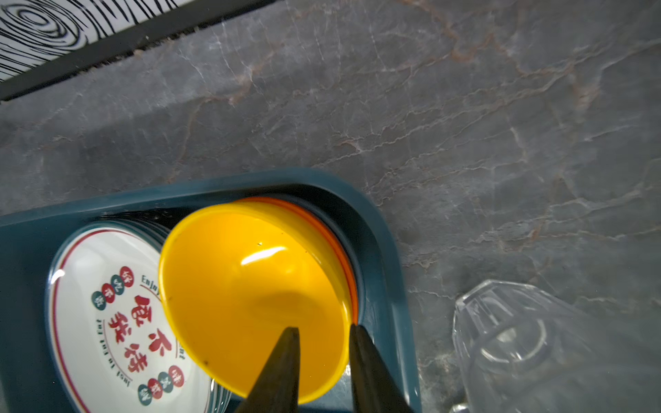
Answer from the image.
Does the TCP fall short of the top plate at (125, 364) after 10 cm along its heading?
No
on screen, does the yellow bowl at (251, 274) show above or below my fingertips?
Above
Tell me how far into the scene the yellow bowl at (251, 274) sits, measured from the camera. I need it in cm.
15.0
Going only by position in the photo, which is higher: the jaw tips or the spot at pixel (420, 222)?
The spot at pixel (420, 222)
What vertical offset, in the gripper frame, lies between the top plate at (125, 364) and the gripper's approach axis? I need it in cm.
down: 14.4
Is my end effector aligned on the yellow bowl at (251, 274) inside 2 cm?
No
